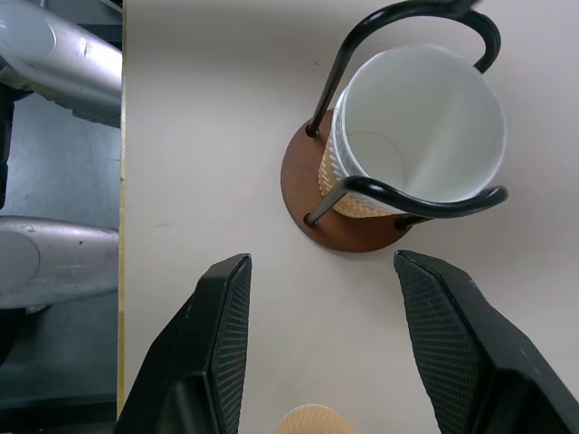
> How long would a straight line from the surface at column 327, row 175 to the surface at column 168, row 102 be?
That's roughly 12.7 centimetres.
> Q: distance between the surface at column 121, row 249 and the surface at column 300, row 222?
approx 12.0 centimetres
> Who's closer to the camera, the surface at column 327, row 175 or the surface at column 83, row 297?
The surface at column 327, row 175 is nearer the lens.
> I want to know how far the surface at column 347, row 309 is from the surface at column 83, row 297.
About 30.4 centimetres apart.
> Give me the depth of the surface at column 168, row 102.
Close to 24.9 centimetres.
> From where this photo was taken, how far away is the surface at column 128, row 172?
Approximately 23.9 centimetres.
> Find the distance between the surface at column 121, row 249 and the camera.
The depth is 23.3 centimetres.
> How far into the scene is the surface at column 300, row 222, counting from the camera?
Its depth is about 24.8 centimetres.
